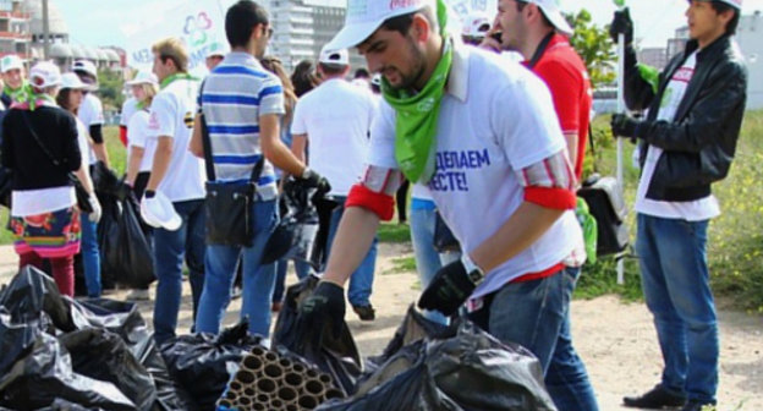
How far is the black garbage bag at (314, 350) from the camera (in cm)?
341.8
